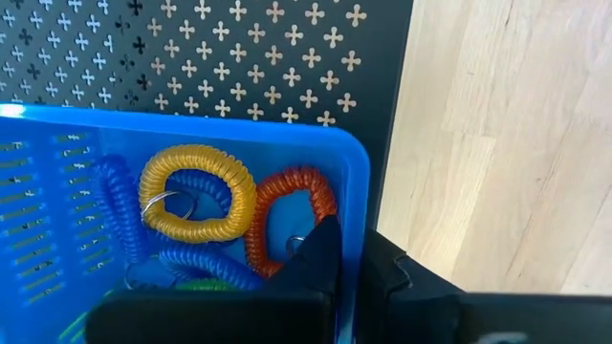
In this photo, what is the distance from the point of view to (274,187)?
141mm

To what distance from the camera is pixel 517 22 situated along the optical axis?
229 mm

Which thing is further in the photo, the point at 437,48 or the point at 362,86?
the point at 437,48

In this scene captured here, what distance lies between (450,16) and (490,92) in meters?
0.068

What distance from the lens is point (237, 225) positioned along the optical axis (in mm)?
140

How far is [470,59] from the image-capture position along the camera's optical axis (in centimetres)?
24.4

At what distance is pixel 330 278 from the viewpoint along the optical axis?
0.207ft

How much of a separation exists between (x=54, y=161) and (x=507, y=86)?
304 mm

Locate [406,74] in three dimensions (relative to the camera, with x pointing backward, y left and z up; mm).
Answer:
(-258, -82, 85)

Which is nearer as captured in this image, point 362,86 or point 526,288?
point 362,86

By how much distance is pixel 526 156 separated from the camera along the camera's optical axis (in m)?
0.257

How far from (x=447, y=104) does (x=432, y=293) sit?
237 mm

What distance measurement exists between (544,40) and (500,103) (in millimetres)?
52

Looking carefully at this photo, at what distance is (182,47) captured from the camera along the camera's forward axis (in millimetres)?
135

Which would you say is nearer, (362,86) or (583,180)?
(362,86)

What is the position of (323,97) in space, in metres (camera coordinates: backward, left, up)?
(-0.129, -0.006, 0.032)

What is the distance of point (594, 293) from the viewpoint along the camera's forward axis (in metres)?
0.280
